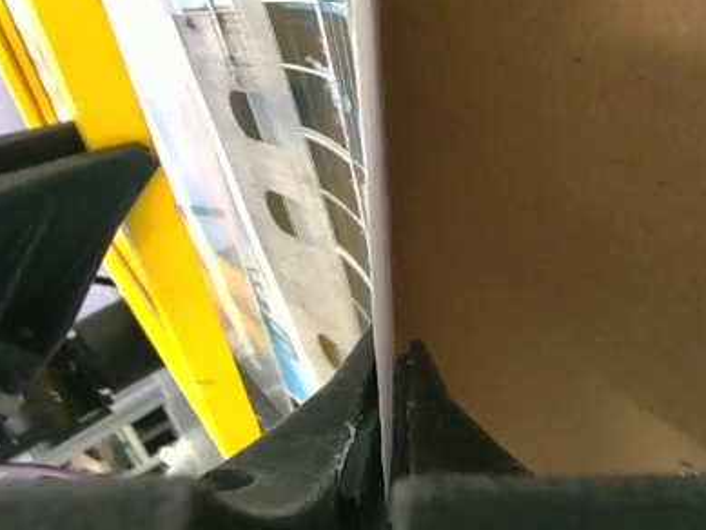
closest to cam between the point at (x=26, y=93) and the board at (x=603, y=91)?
the board at (x=603, y=91)
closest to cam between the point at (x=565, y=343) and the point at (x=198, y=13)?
the point at (x=565, y=343)
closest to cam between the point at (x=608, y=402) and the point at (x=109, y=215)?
the point at (x=608, y=402)
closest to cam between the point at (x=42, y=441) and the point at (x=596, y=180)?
the point at (x=596, y=180)
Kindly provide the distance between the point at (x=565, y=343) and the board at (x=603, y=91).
5.7 cm
